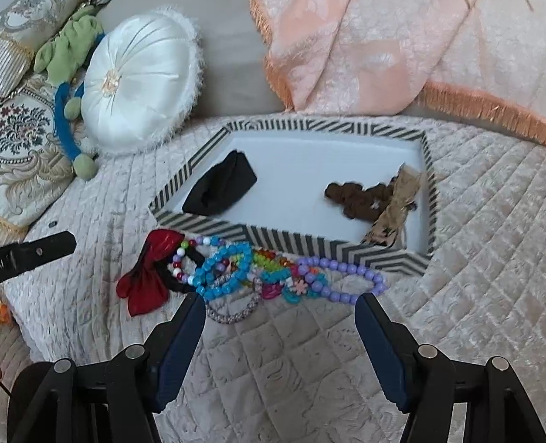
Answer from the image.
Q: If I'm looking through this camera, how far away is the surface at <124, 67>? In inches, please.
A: 18.5 inches.
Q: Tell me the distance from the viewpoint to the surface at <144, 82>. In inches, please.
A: 18.4 inches.
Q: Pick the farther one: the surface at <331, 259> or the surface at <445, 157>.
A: The surface at <445, 157>.
